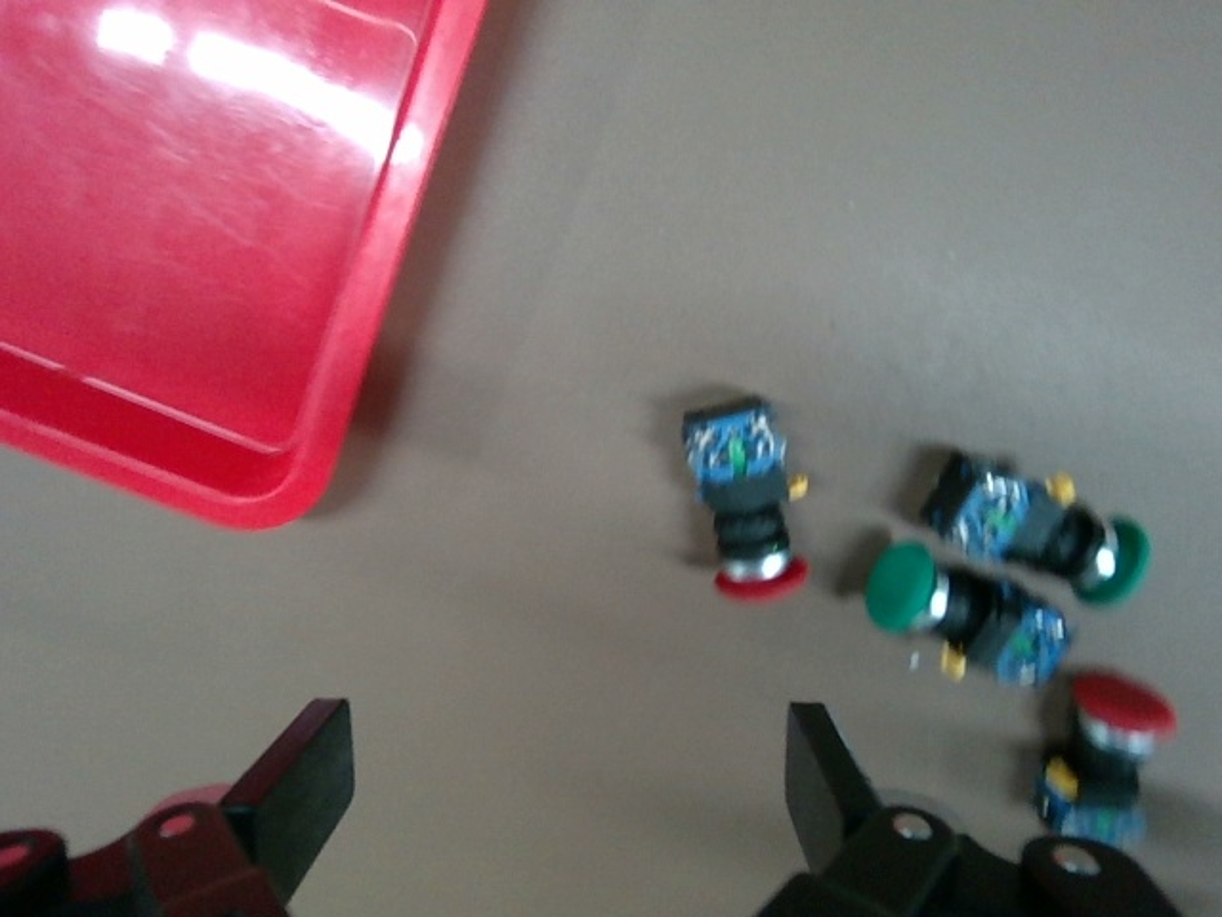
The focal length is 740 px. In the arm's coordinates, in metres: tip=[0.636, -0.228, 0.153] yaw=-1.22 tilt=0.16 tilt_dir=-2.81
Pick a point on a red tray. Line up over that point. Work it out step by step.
Red tray: pixel (214, 161)
Going straight down, the gripper lands at: (593, 520)
Error right in the picture ≈ -0.137 m
Error up in the picture ≈ 0.146 m
Picture right, in the arm's axes = (cos(yaw), sin(yaw)) = (cos(-1.22), sin(-1.22)) = (0.344, -0.939)
Picture up, in the arm's axes = (-sin(yaw), cos(yaw)) = (0.939, 0.344)
Move = error right * picture right + error up * picture up = -0.137 * (0.344, -0.939) + 0.146 * (0.939, 0.344) = (0.090, 0.179) m
New position = tip + move = (0.636, -0.228) + (0.090, 0.179) = (0.726, -0.049) m
Distance to move = sqrt(0.090^2 + 0.179^2) = 0.200 m
Lined up before moving (within 0.02 m)? 0.200 >= 0.02, so no
